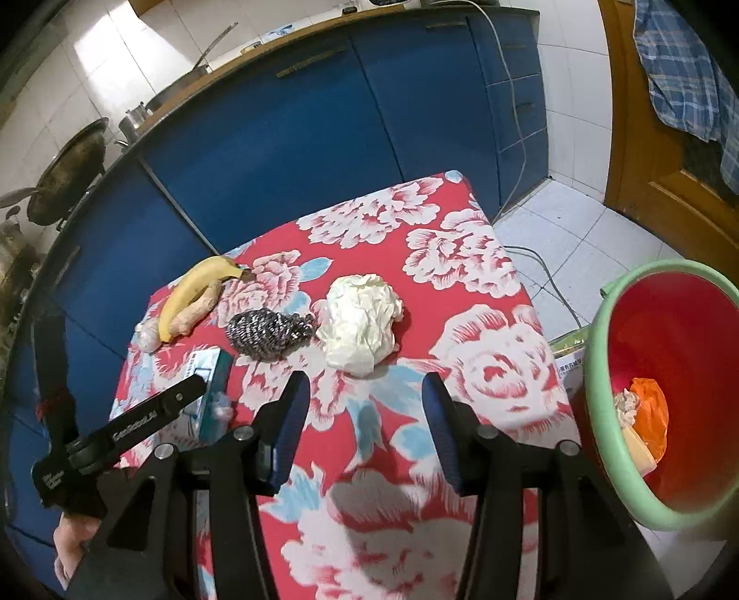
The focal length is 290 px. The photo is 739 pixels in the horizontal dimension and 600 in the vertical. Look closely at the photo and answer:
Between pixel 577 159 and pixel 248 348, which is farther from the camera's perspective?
pixel 577 159

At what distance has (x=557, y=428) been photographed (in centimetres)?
12.5

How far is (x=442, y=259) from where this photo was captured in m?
0.231

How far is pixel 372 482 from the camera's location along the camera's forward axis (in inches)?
5.78

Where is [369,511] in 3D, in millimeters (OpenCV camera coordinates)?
(1, 121, 136)

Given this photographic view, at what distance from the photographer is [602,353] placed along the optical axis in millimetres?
147

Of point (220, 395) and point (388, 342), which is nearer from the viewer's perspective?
point (388, 342)

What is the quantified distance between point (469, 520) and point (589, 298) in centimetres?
84.8

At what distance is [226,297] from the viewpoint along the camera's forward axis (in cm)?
31.8

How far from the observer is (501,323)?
0.581 ft

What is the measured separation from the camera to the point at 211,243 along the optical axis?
51.7 centimetres

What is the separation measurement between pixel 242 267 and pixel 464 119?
0.704 meters

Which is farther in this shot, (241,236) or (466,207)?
(241,236)

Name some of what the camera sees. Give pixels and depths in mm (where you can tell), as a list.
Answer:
- crumpled paper wad [360,323]: 170 mm
- red bin [670,393]

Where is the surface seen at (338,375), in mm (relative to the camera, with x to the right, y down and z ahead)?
(-21, 50, 201)

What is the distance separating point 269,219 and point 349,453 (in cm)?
52.0

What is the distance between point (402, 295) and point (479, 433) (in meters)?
0.155

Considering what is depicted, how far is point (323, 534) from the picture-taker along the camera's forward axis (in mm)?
133
